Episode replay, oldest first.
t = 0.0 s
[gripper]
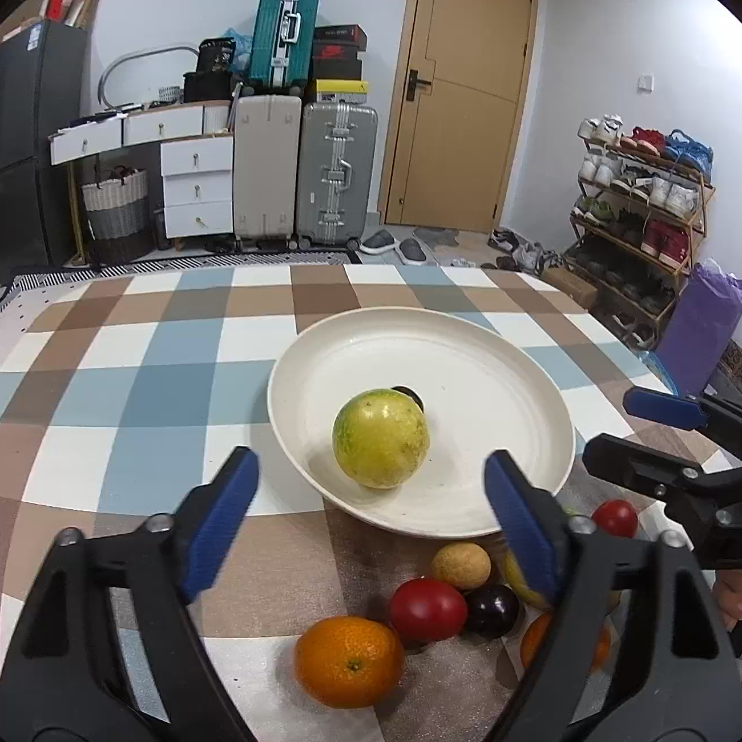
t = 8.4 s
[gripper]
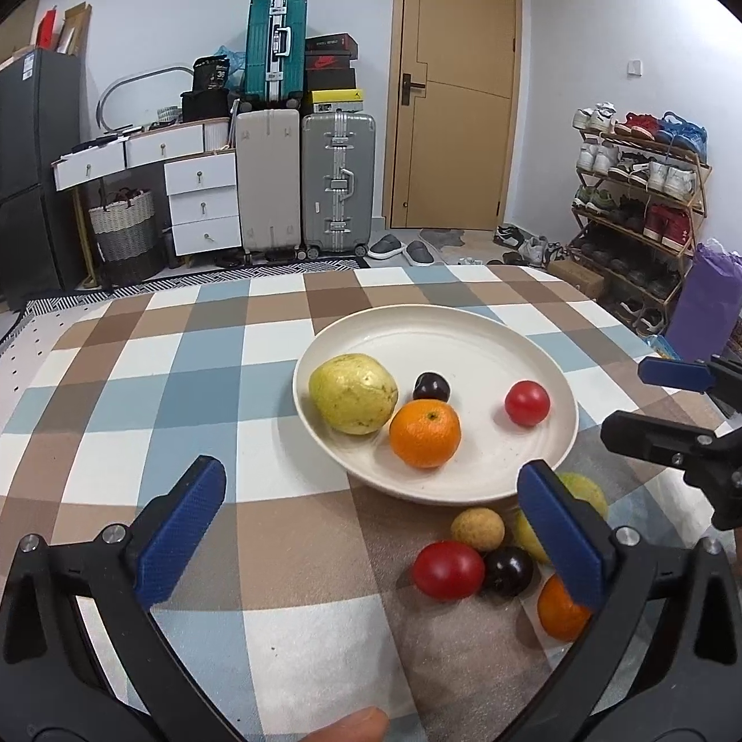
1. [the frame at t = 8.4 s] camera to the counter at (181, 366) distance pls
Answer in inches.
10.7 in
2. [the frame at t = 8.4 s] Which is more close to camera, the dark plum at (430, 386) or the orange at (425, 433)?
the orange
